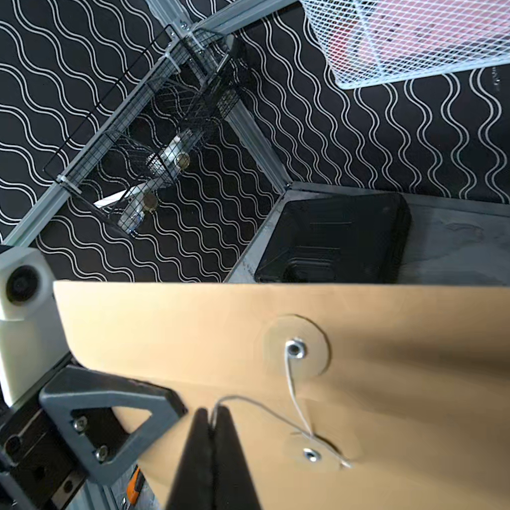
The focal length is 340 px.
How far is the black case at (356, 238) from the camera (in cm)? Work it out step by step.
True size ≈ 23.4 cm
Edge pixels: (271, 238), (405, 238)
Size in pixels = 405 - 271 = 134 px
Distance from the camera = focal length × true size / size in pixels = 340 × 23.4 / 134 = 59.4 cm
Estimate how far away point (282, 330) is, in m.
0.12
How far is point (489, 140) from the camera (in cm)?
47.1
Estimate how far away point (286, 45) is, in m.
0.58
